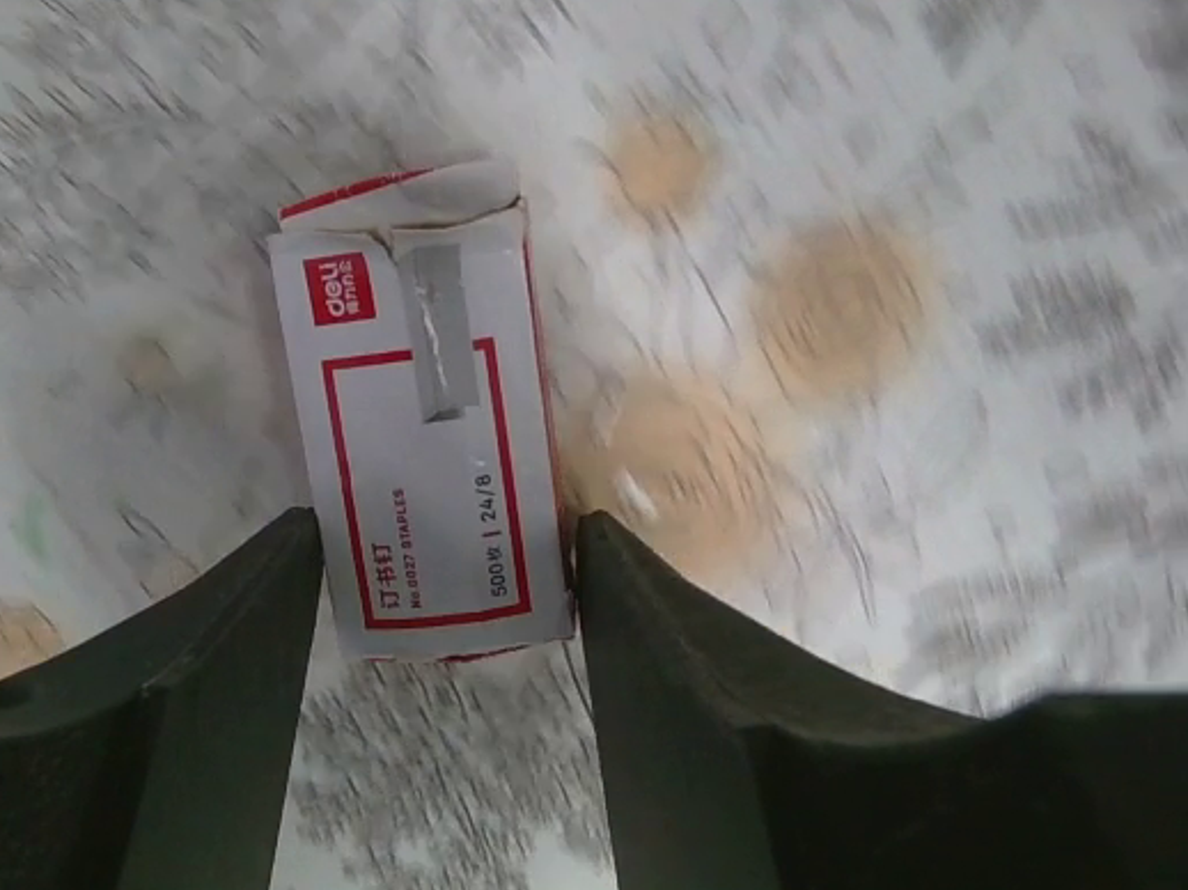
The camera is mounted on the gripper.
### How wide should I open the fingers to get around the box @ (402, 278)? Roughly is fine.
The box @ (402, 278): about 4 cm.

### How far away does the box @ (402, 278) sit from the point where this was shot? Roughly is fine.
13 cm, roughly.

